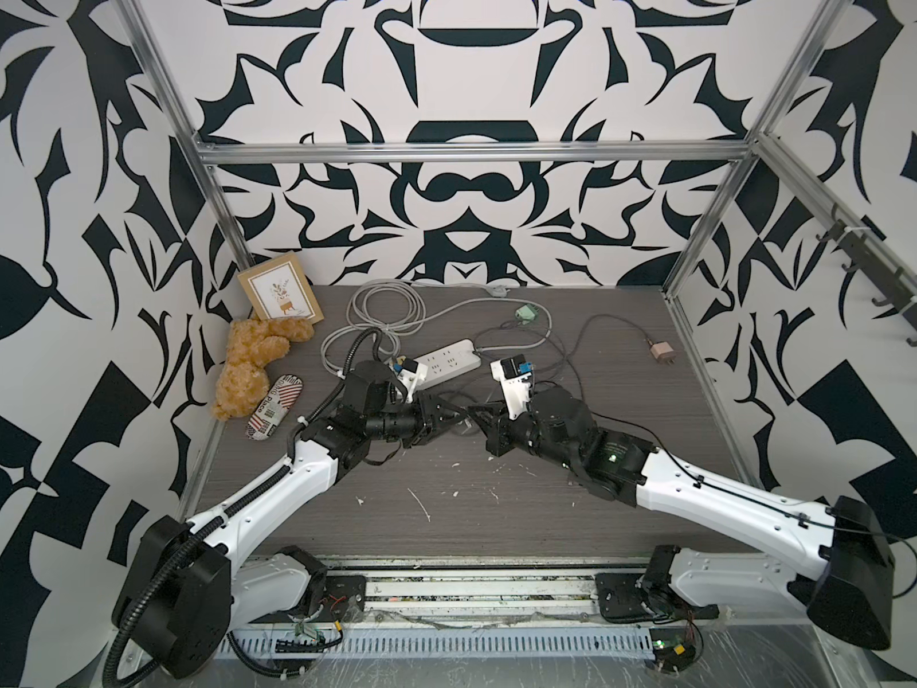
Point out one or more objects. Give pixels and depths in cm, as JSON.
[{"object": "framed plant picture", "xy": [279, 288], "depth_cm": 107.3}, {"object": "tan teddy bear", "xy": [254, 343], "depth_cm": 99.1}, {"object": "dark usb cable pink charger", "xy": [571, 344], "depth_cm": 111.4}]
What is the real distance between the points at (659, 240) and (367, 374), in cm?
90.7
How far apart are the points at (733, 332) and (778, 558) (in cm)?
68.8
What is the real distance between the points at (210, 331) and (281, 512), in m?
0.662
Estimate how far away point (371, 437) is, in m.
0.635
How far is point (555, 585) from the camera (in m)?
0.775
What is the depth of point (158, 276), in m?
0.841
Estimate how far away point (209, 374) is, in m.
1.017
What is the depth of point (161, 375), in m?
0.860
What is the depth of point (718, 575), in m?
0.573
